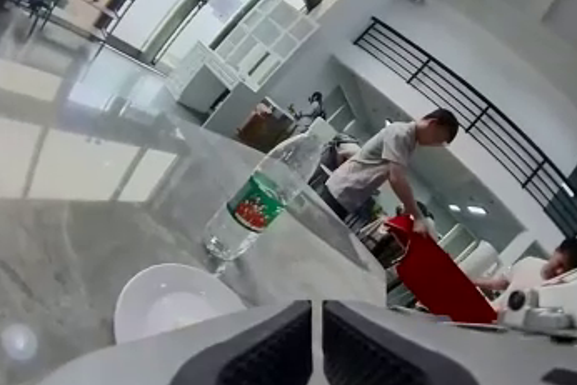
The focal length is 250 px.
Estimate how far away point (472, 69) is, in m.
3.95
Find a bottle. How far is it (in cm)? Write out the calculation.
Location: (282, 174)
Opposite edges: (249, 180), (282, 210)
Size in pixels = √((282 − 249)² + (210 − 180)²) = 45 px
Actual size ≈ 5.6 cm
Distance from the camera = focal length × actual size / size in pixels = 250 × 5.6 / 45 = 31.1 cm
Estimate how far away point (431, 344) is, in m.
0.06
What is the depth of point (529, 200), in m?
3.57
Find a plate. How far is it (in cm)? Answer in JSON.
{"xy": [167, 295], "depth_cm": 22.0}
